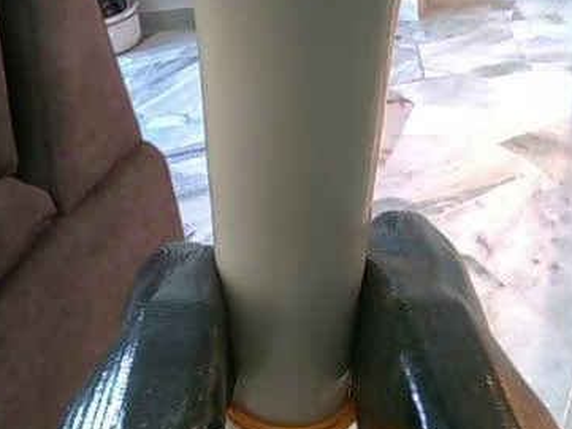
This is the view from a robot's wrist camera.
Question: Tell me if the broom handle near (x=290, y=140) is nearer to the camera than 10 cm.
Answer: Yes.

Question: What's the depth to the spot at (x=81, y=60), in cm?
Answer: I'd estimate 78.3 cm.

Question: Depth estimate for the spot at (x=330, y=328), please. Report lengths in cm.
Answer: The camera is 8.6 cm from the spot at (x=330, y=328).

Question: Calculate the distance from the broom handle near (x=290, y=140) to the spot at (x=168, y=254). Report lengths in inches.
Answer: They're about 1.2 in apart.

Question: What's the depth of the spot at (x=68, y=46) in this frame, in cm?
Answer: 76.6 cm from the camera.

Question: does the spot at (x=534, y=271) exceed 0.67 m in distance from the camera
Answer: Yes.

